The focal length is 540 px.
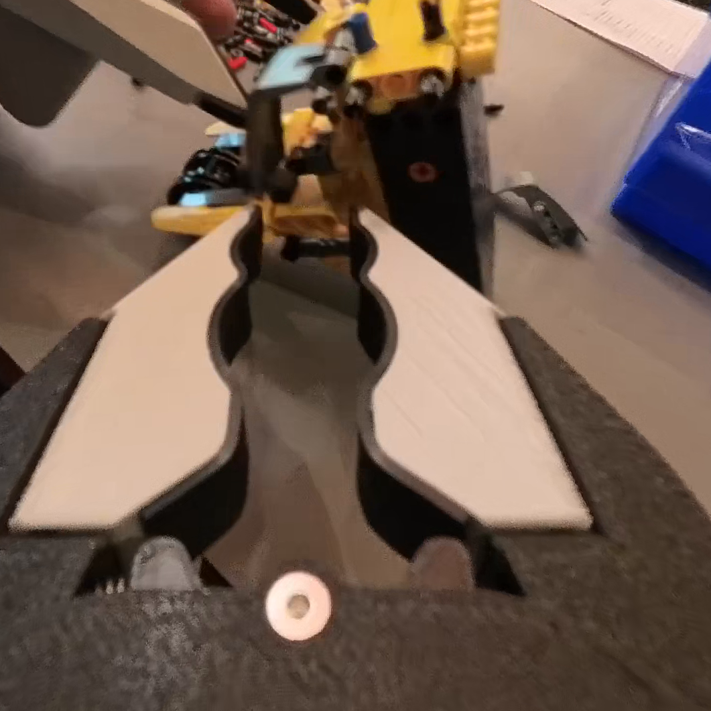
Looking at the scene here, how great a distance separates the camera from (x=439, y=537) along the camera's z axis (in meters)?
0.075

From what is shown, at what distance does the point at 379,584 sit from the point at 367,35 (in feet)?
0.482

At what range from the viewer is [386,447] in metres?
0.076

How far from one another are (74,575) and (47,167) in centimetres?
20.0

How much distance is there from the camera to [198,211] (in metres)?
0.176

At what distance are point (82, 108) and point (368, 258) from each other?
0.191 meters

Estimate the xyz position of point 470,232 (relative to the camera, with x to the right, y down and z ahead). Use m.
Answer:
(0.031, -0.036, 0.149)

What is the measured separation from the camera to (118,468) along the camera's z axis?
7.1 centimetres

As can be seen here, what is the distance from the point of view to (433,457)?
76mm

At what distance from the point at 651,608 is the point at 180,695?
0.155 ft

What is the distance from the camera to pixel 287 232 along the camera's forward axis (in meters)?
0.167

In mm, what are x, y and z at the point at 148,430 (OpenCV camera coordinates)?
(-29, 10, 75)

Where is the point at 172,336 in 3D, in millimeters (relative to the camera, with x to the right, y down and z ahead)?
(-31, -4, 90)

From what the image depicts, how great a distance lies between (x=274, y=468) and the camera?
6.79 inches

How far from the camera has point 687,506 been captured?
73 millimetres

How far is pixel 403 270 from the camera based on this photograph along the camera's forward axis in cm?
10.8
